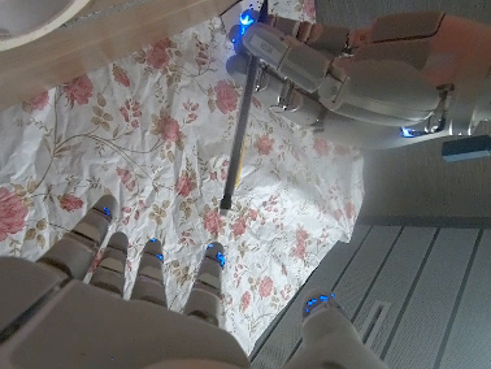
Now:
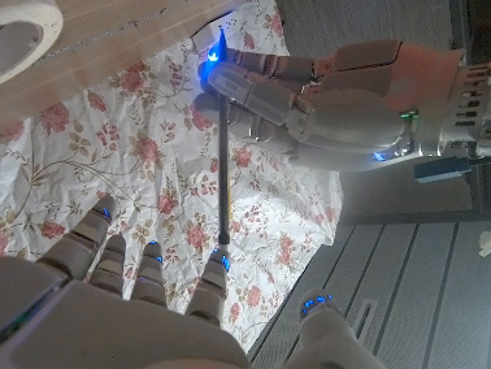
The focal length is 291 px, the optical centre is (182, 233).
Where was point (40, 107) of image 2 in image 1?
[66, 77]
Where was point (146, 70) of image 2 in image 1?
[172, 47]
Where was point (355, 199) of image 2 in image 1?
[375, 197]
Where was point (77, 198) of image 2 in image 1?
[97, 173]
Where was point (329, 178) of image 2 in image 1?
[351, 172]
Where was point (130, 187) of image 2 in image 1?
[150, 166]
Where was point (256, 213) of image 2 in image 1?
[274, 203]
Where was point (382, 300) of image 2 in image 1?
[395, 303]
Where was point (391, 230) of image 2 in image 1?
[410, 232]
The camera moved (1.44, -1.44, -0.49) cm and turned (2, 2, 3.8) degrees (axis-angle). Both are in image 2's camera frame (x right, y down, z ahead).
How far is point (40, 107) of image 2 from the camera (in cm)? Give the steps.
Match in image 1: (66, 77)
Lens distortion: small, but non-square pixels can throw off triangulation
Depth by eye ≈ 53.5 cm
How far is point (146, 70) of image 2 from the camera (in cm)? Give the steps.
Match in image 1: (172, 47)
Lens distortion: small, but non-square pixels can throw off triangulation
Depth by eye ≈ 71.2 cm
